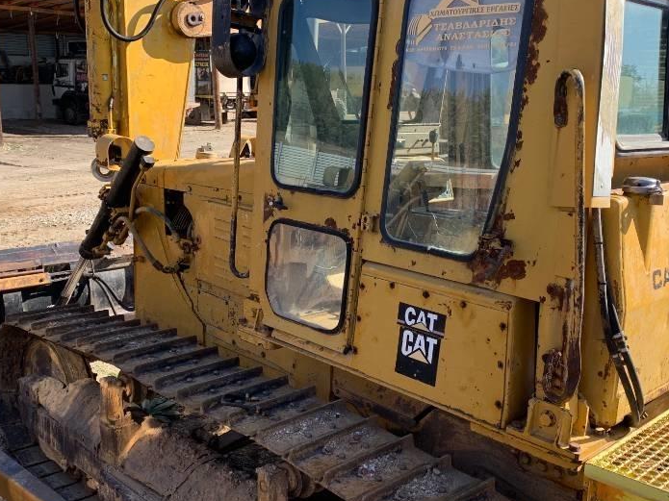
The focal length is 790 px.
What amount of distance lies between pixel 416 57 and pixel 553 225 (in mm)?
815

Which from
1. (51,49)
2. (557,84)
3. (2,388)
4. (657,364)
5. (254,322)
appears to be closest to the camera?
(557,84)

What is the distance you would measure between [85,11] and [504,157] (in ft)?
11.4

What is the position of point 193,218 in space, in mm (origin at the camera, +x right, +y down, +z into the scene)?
(-790, -178, 4485)

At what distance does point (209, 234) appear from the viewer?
172 inches

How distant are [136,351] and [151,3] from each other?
220 cm

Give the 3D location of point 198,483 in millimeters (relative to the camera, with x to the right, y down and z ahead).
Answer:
(-665, 1141, 3880)

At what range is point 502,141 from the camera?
2.67 meters

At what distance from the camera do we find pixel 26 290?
20.2 ft

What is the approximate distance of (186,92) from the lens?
5.33 metres

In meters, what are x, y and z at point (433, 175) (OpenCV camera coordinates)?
(0.36, -0.27, 2.87)

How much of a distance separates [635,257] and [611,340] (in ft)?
1.08

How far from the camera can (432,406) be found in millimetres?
2992

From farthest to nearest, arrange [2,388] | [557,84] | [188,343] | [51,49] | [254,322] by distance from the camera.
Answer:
[51,49] > [2,388] > [188,343] > [254,322] > [557,84]

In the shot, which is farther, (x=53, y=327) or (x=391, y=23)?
(x=53, y=327)

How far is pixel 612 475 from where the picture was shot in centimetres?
251

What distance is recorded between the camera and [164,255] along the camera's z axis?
188 inches

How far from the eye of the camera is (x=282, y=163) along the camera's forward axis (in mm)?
3439

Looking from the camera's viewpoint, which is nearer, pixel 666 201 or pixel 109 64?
pixel 666 201

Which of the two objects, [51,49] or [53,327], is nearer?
[53,327]

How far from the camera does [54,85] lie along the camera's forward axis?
1165 inches

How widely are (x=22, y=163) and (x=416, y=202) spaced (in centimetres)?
1728

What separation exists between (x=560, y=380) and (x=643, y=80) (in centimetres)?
117
